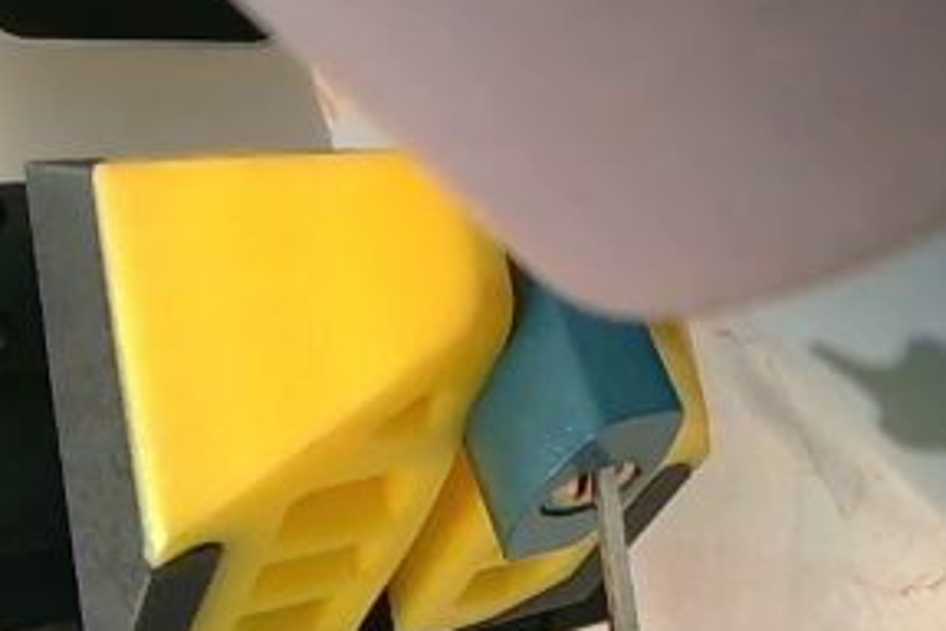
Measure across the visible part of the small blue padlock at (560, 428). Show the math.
Actual size ≈ 1.5 cm
Edges: (477, 403), (662, 459)
Apparent size = sqrt((662 - 477)^2 + (459 - 403)^2) = 193 px
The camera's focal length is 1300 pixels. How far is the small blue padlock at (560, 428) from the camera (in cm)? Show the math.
Depth = focal length * actual size / apparent size = 1300 * 1.5 / 193 = 10.1 cm
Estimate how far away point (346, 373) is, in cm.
9.8
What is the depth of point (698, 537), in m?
0.313
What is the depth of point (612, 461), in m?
0.101
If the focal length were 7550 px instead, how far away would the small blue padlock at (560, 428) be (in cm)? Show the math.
Depth = focal length * actual size / apparent size = 7550 * 1.5 / 193 = 58.7 cm
